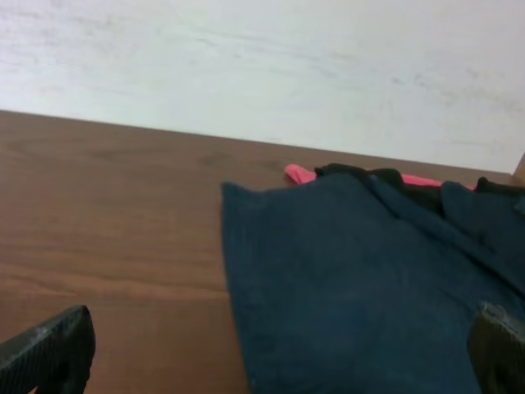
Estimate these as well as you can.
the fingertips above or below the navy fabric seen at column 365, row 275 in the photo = below
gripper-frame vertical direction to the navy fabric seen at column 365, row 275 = down
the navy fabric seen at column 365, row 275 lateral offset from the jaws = 7.9 cm right
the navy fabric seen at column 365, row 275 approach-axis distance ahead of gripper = 22.3 cm
